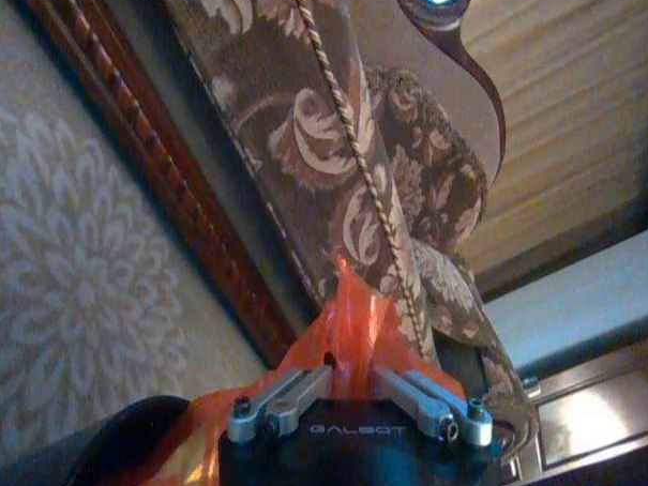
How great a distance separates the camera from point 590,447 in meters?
2.309

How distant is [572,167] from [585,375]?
1.160m

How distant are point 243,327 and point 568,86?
2.409 m

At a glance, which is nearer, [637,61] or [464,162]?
[464,162]

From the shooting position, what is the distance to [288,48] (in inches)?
18.45

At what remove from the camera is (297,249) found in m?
0.610

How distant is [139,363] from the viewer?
59.0 centimetres

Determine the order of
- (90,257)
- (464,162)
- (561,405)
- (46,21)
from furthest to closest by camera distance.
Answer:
(561,405) > (464,162) > (90,257) > (46,21)

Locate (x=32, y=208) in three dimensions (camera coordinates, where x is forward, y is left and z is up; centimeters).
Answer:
(48.3, 40.2, 3.6)

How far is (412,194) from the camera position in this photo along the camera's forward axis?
136.3cm

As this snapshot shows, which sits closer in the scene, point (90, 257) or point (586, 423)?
point (90, 257)

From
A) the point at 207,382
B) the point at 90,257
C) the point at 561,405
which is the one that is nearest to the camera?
the point at 90,257

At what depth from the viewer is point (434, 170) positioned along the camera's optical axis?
4.524 ft

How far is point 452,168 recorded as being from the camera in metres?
1.414

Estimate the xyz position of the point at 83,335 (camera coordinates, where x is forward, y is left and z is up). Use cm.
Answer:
(50.6, 35.0, -10.1)

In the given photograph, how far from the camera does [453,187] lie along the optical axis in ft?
4.752

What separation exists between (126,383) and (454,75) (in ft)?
4.955

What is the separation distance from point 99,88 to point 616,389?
9.331ft

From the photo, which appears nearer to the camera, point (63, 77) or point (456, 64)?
point (63, 77)

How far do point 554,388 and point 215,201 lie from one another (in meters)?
2.283

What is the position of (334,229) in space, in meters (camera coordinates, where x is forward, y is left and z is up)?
(0.607, -0.018, 0.018)

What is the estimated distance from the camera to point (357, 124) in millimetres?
555

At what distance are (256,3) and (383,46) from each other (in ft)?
3.350
